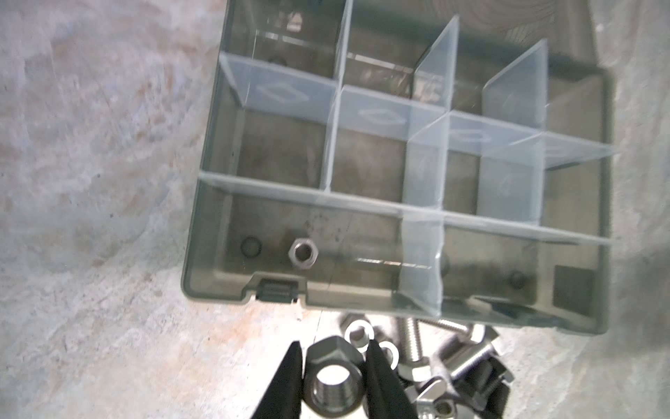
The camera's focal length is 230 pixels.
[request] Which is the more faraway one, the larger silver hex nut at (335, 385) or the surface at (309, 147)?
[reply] the surface at (309, 147)
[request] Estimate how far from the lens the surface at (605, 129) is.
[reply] 18.6 centimetres
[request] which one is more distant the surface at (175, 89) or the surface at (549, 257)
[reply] the surface at (549, 257)
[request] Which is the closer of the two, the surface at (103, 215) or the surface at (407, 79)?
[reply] the surface at (103, 215)
